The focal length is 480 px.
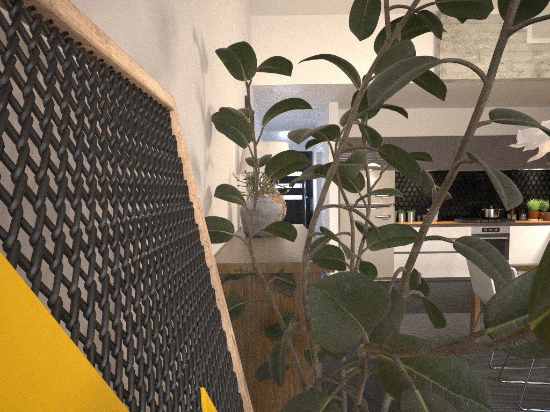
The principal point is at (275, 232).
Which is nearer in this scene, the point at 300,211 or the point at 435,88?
the point at 435,88

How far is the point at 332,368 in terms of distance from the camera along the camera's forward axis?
3.80 m

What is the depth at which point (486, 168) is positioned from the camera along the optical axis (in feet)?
2.35

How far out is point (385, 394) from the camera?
3.42 ft

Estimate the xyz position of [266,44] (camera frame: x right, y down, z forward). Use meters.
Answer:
(-0.10, -2.29, 5.80)

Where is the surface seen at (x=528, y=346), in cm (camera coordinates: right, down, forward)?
(29, 13, 55)

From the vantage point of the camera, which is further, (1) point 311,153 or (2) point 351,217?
(1) point 311,153

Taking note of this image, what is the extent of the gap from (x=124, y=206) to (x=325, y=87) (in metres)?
5.92

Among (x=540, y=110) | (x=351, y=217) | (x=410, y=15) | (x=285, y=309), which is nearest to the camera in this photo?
(x=410, y=15)

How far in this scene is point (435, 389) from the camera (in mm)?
681

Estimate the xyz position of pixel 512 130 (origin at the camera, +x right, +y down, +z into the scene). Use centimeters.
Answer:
(386, -166, 774)

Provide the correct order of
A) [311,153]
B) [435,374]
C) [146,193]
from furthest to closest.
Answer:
[311,153] → [435,374] → [146,193]

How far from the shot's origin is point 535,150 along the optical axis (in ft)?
24.4

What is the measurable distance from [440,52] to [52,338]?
6168mm

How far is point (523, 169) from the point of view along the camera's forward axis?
7521mm

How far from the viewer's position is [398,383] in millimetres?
707

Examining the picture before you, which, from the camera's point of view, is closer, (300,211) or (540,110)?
(540,110)

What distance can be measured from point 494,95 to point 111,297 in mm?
7351

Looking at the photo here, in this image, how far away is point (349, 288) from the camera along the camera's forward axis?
0.55m

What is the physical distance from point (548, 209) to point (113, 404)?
8690 millimetres

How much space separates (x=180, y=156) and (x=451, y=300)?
19.2 feet

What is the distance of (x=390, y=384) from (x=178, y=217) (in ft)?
1.34

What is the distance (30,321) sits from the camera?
260mm
